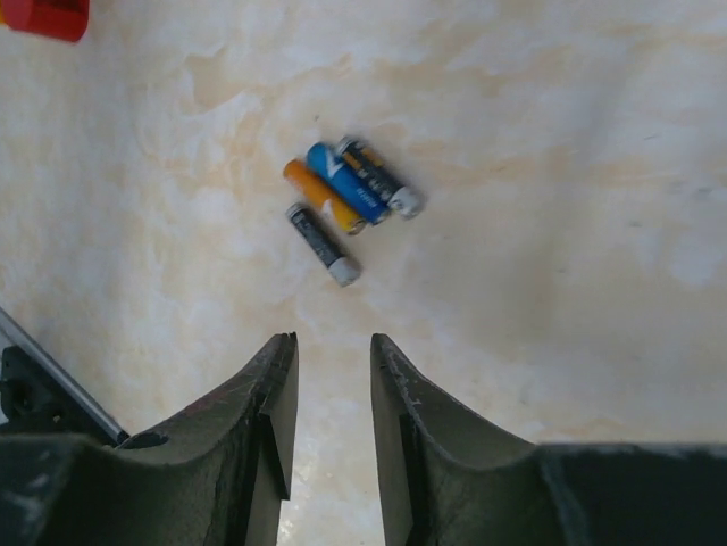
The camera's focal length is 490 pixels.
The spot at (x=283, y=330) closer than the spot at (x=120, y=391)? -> Yes
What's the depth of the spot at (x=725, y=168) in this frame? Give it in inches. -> 5.6 inches
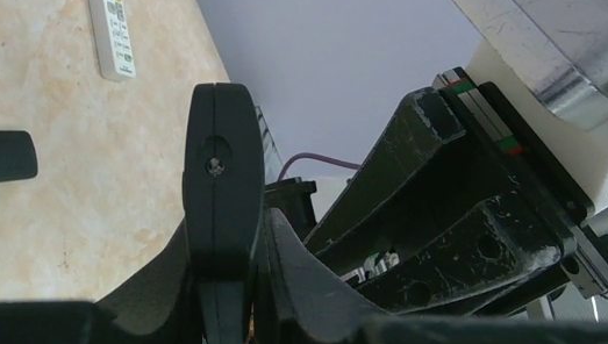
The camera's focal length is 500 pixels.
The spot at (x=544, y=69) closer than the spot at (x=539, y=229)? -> Yes
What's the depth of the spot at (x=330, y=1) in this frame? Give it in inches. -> 31.1 inches
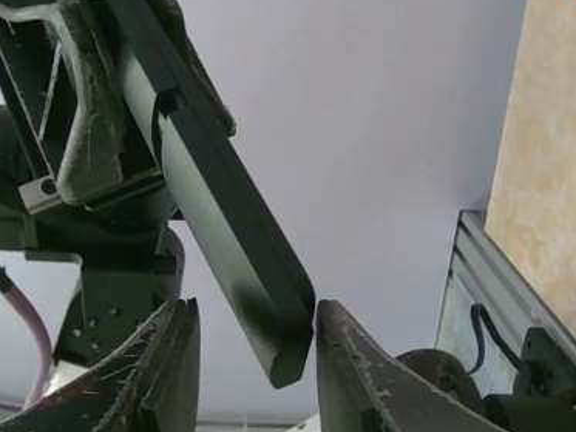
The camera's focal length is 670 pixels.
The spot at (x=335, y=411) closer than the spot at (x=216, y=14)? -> Yes
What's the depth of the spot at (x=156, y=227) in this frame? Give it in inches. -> 13.5 inches
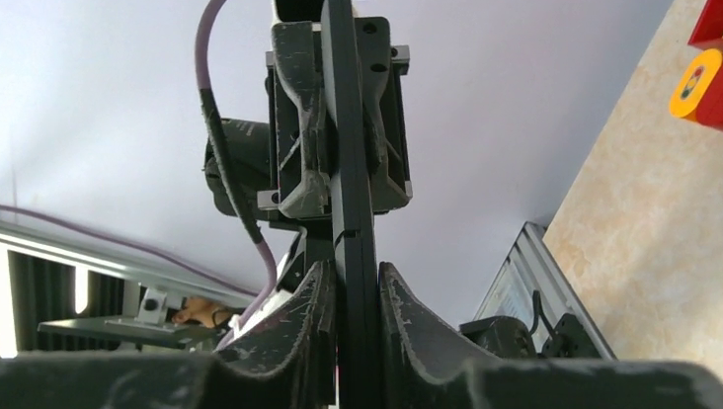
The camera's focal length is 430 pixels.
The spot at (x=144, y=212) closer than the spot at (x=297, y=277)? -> No
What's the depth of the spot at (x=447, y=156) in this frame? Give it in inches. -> 25.9 inches
